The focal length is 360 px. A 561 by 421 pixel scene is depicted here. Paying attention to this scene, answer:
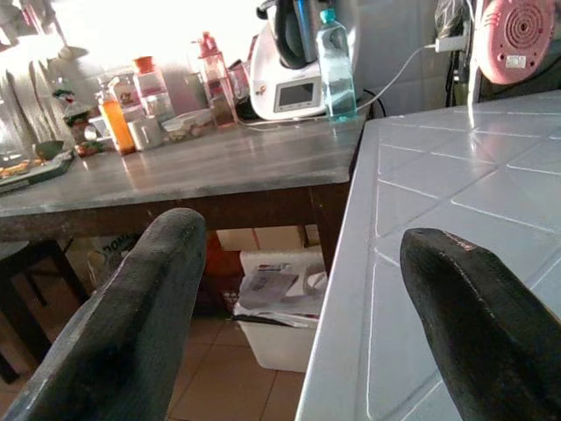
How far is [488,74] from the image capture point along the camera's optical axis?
25.30 inches

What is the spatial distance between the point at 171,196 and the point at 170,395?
1.844 feet

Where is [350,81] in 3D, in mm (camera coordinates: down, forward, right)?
(-279, 784, 147)

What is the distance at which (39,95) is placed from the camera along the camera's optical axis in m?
1.413

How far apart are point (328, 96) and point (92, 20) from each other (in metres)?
1.008

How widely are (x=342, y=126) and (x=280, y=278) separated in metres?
0.527

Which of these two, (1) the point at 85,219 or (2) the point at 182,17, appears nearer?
(1) the point at 85,219

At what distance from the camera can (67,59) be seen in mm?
1376

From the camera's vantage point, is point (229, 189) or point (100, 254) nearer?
point (229, 189)

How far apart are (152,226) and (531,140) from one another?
519 mm

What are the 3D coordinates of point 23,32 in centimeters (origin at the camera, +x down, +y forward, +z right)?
(-66.1, 134.9, -98.6)

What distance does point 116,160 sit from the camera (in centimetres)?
100.4

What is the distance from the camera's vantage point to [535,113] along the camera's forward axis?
1.879 ft

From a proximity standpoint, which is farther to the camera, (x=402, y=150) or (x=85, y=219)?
(x=85, y=219)

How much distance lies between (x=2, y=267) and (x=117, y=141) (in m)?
0.506

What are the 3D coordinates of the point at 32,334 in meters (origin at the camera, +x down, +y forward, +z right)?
(0.395, 1.099, -0.778)

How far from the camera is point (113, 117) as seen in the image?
1007mm

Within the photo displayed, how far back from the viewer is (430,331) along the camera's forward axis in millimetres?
88

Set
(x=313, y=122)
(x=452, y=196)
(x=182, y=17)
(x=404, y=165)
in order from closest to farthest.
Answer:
1. (x=452, y=196)
2. (x=404, y=165)
3. (x=313, y=122)
4. (x=182, y=17)

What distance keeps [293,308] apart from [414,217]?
69.9 cm

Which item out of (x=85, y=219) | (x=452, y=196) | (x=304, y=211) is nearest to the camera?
(x=452, y=196)

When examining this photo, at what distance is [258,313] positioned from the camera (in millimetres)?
999

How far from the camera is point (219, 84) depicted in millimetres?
1075
